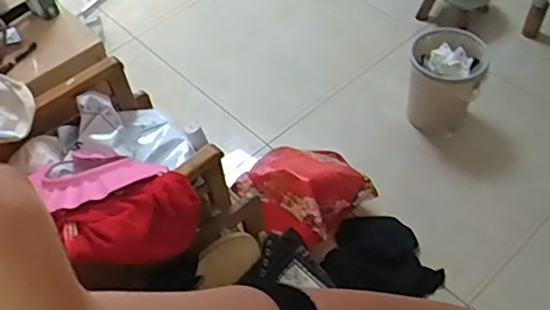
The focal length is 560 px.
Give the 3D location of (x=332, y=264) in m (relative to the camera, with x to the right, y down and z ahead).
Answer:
(0.168, 0.318, 1.630)

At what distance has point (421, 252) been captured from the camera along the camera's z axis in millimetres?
1587

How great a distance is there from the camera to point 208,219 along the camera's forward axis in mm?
1139

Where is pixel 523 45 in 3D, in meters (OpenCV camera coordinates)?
(0.958, -0.423, 2.173)

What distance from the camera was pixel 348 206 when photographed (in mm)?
1672

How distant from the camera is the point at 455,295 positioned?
1575 millimetres

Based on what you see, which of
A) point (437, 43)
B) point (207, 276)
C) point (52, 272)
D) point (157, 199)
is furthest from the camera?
point (437, 43)

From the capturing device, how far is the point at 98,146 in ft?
3.847

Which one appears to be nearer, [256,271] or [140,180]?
[140,180]

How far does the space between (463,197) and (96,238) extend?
4.093ft

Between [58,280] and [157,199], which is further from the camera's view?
[157,199]

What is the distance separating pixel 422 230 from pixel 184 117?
1.024 meters

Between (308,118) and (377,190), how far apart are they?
0.383 m

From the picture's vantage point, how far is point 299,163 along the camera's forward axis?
1.734 meters

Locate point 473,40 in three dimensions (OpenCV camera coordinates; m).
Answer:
(0.631, -0.365, 1.789)

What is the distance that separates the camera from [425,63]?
5.752ft

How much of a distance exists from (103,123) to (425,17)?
1.748 metres

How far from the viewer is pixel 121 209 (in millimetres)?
901

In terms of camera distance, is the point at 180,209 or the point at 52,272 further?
the point at 180,209

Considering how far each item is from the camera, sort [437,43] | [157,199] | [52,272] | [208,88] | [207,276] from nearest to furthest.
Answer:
[52,272] → [157,199] → [207,276] → [437,43] → [208,88]

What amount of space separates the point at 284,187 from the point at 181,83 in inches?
30.41

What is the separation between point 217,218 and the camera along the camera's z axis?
45.07 inches

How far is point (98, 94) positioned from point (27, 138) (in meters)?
0.167
